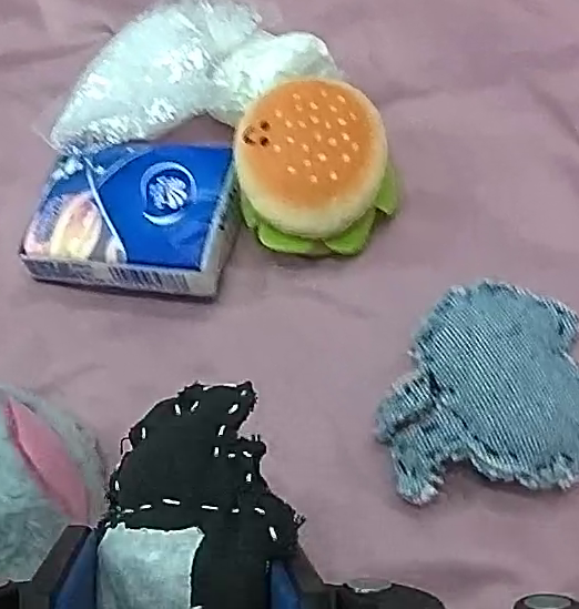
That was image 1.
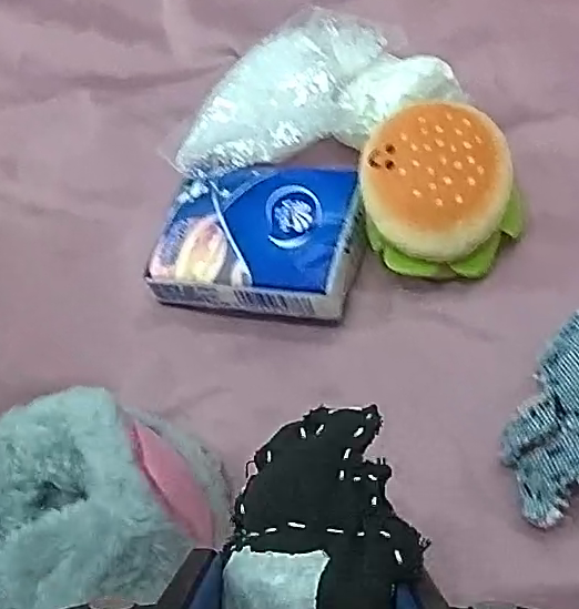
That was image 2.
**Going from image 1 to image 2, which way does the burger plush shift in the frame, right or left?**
right

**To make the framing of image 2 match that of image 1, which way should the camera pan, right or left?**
right

